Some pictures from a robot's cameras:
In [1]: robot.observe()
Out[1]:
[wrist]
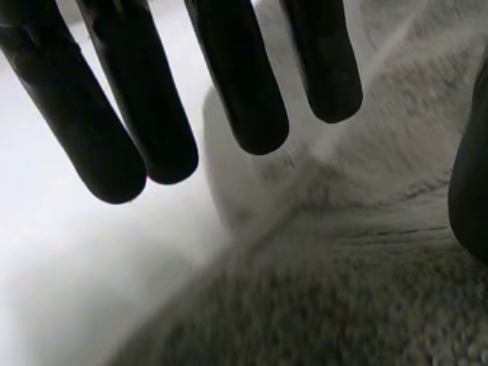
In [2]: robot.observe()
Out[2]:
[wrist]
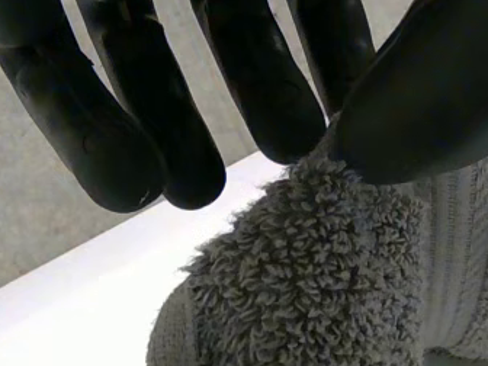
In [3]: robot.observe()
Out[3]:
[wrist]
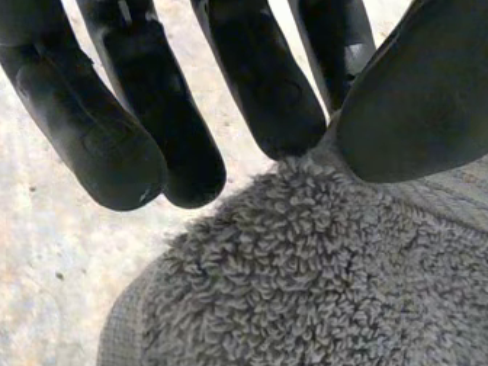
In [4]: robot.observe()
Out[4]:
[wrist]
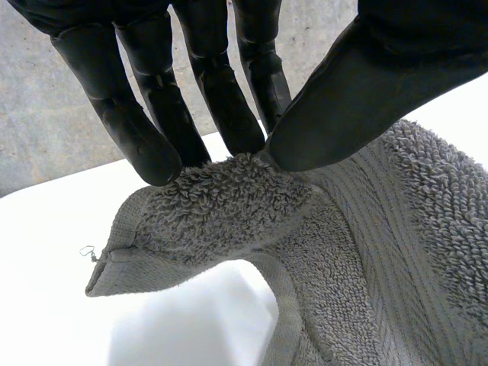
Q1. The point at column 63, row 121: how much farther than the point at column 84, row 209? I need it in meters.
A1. Roughly 0.132 m.

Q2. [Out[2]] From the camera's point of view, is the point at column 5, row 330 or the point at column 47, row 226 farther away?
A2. The point at column 47, row 226.

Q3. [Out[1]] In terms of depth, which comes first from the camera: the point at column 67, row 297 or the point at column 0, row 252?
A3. The point at column 67, row 297.

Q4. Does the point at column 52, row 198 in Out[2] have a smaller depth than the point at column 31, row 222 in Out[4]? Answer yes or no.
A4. No.

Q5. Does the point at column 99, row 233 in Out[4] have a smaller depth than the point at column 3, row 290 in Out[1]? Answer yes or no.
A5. No.

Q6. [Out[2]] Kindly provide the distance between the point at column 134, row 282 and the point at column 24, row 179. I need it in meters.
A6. Roughly 0.247 m.

